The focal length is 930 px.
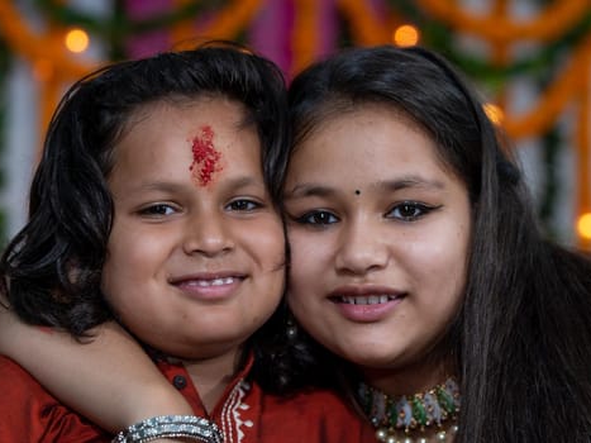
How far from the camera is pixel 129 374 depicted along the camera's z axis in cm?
147

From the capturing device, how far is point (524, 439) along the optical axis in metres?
1.50

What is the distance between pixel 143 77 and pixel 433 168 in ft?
1.76

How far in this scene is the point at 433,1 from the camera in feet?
11.3

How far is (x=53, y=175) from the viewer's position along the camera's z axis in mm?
1640

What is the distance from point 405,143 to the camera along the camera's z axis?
1.62 meters

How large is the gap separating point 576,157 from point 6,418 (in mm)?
2784

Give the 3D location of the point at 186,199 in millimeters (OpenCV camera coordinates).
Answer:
(-179, -36, 1535)

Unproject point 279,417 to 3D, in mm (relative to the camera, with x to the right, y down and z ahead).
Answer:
(-30, 355, 1695)

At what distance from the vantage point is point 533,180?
3.60m

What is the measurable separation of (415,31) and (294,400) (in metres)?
2.13

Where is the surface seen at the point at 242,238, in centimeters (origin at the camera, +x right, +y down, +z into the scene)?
(-9, 3, 154)

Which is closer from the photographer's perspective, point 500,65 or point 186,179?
point 186,179

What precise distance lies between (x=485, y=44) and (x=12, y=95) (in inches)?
72.7

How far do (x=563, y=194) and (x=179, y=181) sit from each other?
2470 millimetres

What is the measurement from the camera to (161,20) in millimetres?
3500

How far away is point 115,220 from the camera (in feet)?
5.09

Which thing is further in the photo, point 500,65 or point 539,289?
point 500,65

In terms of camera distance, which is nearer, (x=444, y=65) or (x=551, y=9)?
(x=444, y=65)

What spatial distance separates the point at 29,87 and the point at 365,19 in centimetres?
132

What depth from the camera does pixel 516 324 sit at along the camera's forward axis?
5.42ft
